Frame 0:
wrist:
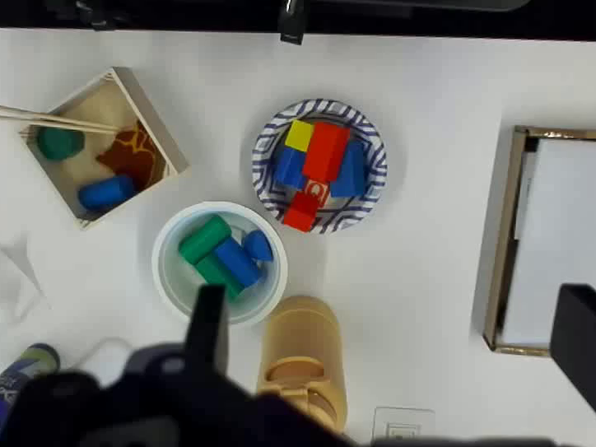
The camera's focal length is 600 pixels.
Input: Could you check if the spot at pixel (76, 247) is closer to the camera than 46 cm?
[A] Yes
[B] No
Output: [B]
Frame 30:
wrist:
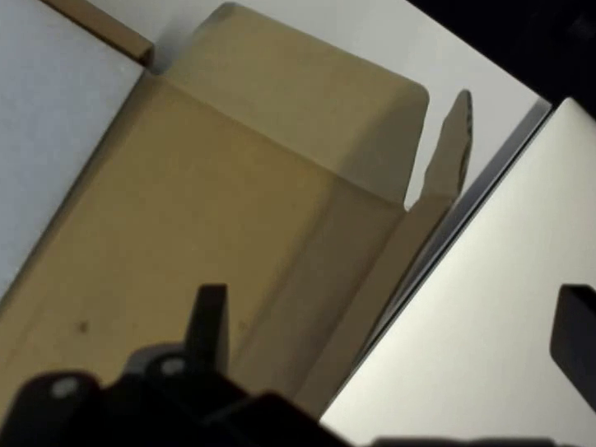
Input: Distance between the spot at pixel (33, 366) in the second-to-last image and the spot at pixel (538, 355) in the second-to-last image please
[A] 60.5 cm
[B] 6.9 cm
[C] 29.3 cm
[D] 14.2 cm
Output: [A]
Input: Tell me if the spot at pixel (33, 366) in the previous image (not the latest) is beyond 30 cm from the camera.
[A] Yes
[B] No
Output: [A]
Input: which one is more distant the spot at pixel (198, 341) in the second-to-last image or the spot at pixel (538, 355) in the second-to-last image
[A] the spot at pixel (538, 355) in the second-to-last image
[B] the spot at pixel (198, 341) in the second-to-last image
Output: [A]
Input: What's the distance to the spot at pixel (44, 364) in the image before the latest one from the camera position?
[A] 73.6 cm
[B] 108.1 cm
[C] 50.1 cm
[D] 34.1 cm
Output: [A]
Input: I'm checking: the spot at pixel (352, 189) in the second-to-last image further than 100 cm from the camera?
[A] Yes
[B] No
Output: [B]
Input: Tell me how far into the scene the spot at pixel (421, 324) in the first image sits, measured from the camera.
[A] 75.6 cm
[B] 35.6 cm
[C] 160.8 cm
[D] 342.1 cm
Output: [A]
